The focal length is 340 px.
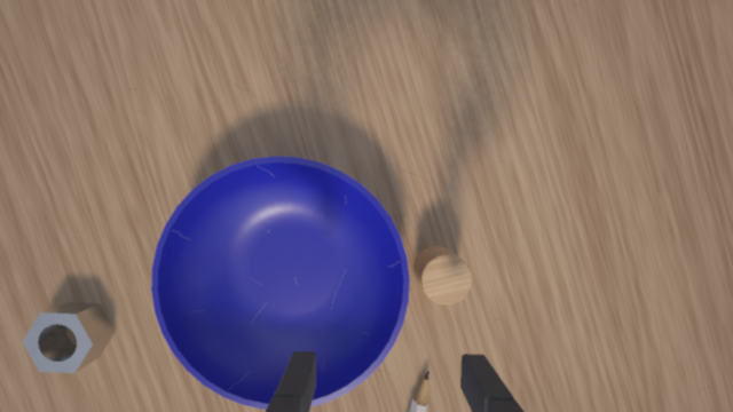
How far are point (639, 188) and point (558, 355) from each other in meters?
0.110

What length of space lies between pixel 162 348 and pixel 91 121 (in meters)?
0.136

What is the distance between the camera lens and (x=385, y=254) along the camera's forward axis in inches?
6.95

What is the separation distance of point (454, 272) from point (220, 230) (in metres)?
0.126

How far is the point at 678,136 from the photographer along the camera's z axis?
0.643 ft

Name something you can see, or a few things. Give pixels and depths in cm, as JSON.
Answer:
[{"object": "nut", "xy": [57, 343], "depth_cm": 18.8}, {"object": "bowl", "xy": [280, 279], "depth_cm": 19.2}, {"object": "cylinder", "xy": [442, 275], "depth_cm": 16.9}]

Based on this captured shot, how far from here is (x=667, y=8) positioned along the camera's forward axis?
0.193 metres

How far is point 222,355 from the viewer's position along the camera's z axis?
17.6 cm

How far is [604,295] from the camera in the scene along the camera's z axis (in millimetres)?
199

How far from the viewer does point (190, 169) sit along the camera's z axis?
0.631 ft

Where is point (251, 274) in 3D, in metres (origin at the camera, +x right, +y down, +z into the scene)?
(-0.066, 0.039, 0.191)

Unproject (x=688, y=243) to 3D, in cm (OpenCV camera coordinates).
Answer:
(19.1, 2.2, 19.9)

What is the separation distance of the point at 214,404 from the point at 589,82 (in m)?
0.289

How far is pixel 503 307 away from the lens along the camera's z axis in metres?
0.199

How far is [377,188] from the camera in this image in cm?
19.4
